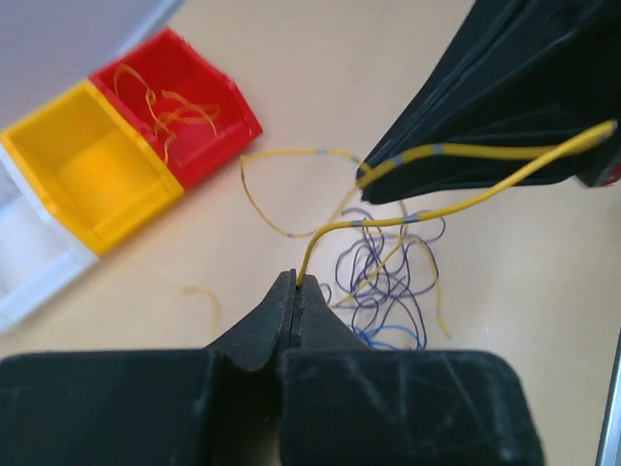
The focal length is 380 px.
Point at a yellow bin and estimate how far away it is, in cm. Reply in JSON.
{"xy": [98, 177], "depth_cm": 49.0}
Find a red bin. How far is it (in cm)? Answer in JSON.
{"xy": [153, 82], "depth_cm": 50.6}
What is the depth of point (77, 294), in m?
0.434
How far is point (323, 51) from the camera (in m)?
0.554
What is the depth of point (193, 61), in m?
0.463
